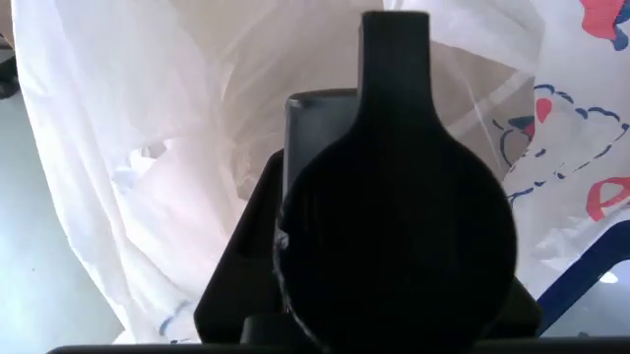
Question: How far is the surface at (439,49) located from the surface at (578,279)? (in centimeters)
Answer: 15.6 centimeters

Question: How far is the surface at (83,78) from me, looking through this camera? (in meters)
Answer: 0.149 meters

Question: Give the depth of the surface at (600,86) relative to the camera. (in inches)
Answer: 4.4 inches

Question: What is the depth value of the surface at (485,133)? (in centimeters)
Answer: 21.3 centimeters

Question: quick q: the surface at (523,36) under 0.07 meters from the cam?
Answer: no

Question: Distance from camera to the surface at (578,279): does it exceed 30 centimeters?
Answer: no

